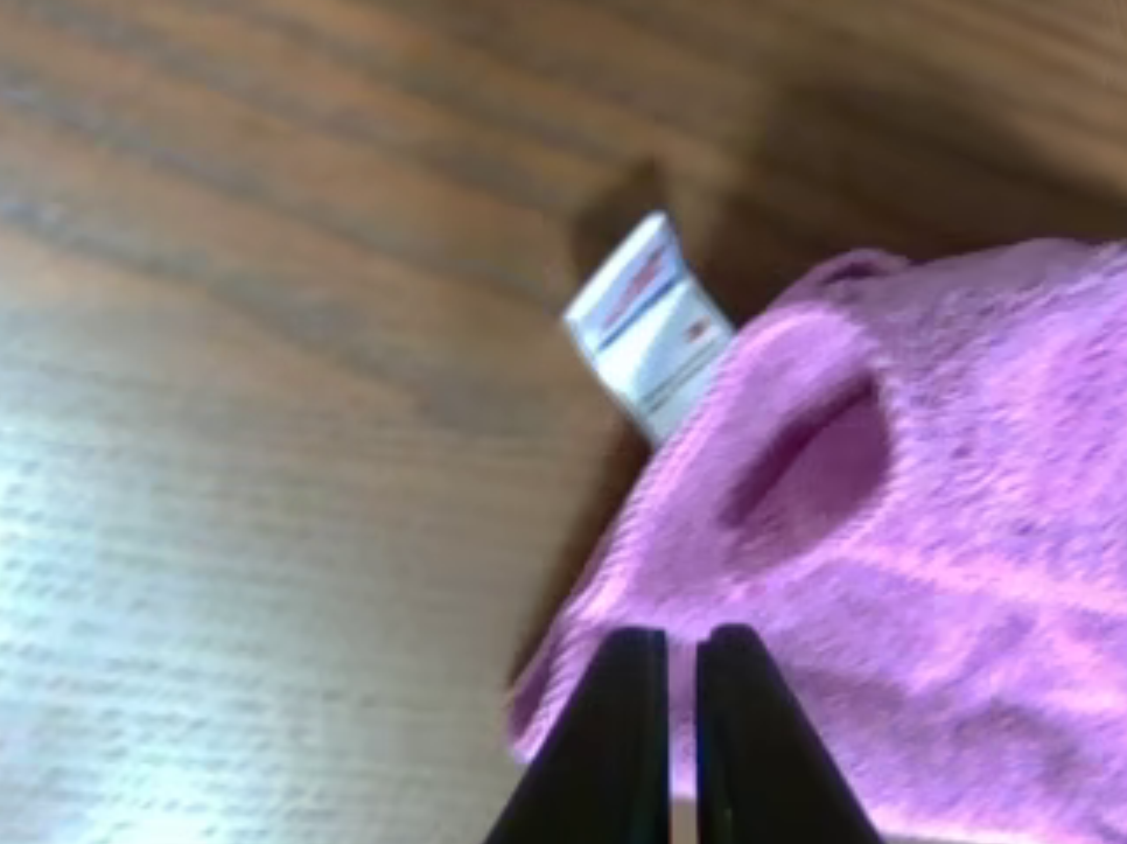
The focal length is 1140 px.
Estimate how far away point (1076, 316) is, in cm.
18.7
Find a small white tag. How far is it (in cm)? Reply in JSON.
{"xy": [649, 330], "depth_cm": 18.7}
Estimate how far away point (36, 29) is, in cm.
15.4
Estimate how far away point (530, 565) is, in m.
0.188
